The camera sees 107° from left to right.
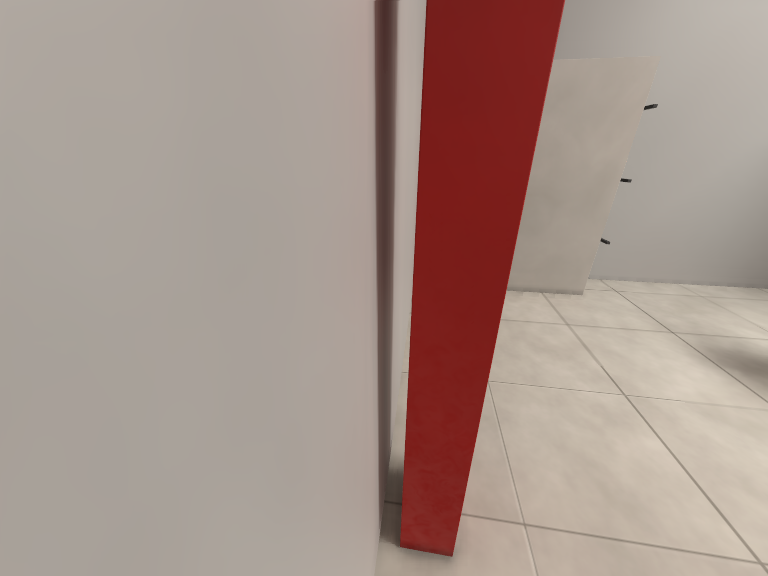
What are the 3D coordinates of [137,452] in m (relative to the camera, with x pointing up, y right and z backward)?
(-0.038, -0.057, -0.066)

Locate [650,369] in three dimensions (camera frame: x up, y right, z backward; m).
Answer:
(-0.347, 1.134, -1.213)

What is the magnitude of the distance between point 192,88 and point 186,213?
33 mm

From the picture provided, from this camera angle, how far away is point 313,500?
0.191 meters

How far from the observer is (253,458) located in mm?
115

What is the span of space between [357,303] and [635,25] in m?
2.316

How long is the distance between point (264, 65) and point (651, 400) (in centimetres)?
149.6

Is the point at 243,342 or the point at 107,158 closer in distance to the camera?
the point at 107,158

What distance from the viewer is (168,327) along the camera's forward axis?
0.237 ft

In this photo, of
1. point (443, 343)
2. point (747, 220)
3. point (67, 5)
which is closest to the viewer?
point (67, 5)

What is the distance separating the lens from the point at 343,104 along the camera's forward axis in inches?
7.89

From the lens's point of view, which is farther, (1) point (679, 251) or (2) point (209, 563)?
(1) point (679, 251)

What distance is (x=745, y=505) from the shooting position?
2.433 feet

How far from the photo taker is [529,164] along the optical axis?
0.989 feet

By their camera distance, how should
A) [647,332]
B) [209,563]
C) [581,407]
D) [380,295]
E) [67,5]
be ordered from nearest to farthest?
[67,5] < [209,563] < [380,295] < [581,407] < [647,332]

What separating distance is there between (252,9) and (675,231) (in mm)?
2686

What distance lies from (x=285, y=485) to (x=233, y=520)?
0.045 metres

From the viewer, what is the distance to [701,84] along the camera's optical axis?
1.574 metres

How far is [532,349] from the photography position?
4.387 ft

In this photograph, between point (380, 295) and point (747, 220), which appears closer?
point (380, 295)

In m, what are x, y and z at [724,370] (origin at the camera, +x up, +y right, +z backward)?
(-0.350, 1.444, -1.209)

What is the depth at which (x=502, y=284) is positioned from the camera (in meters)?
0.361

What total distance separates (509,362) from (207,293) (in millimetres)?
1355
